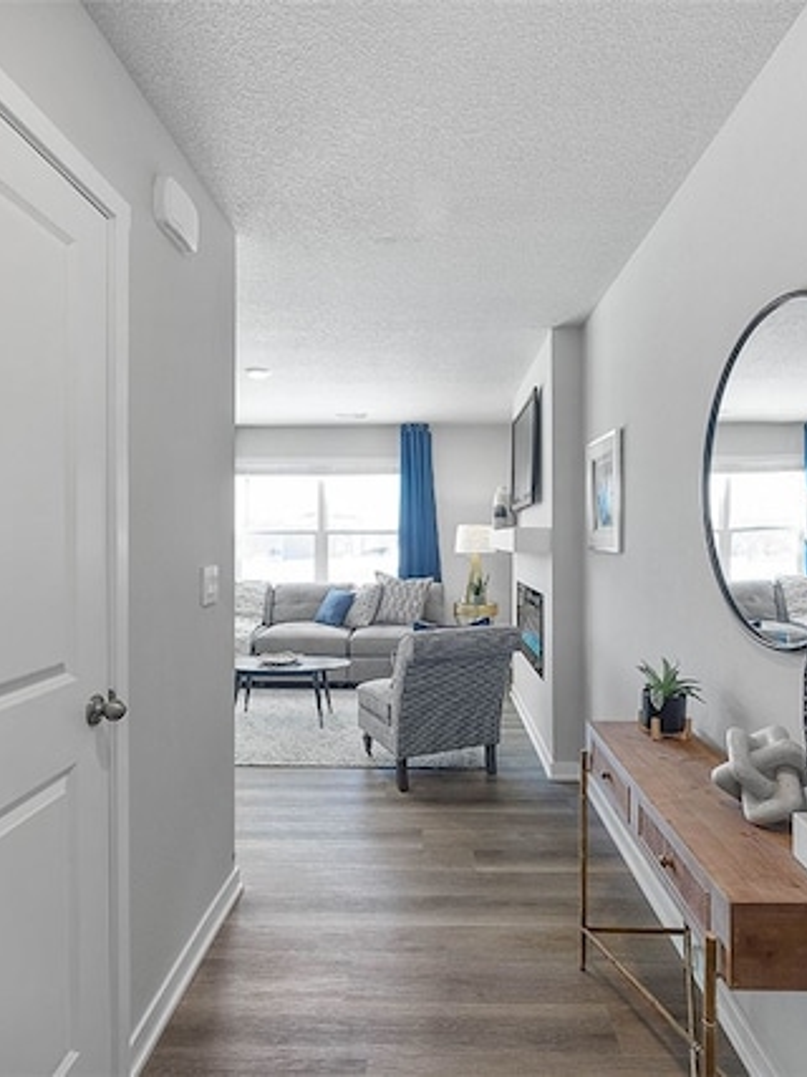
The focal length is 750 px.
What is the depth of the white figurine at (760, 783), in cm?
146.1
